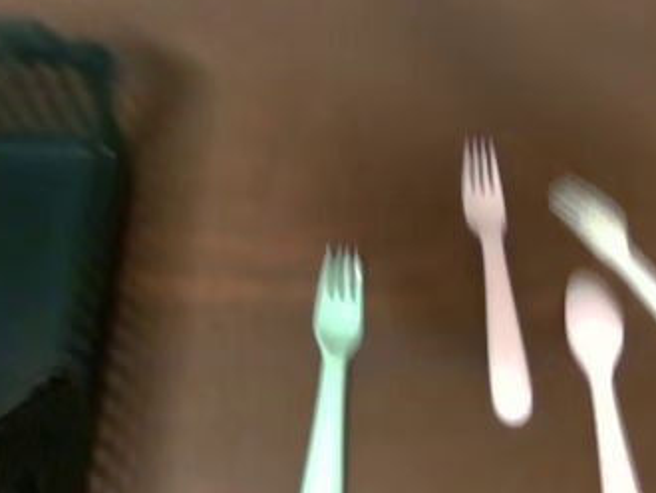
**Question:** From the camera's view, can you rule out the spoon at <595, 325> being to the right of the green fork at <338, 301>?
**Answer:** no

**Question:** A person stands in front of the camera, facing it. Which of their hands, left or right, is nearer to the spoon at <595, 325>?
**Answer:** left

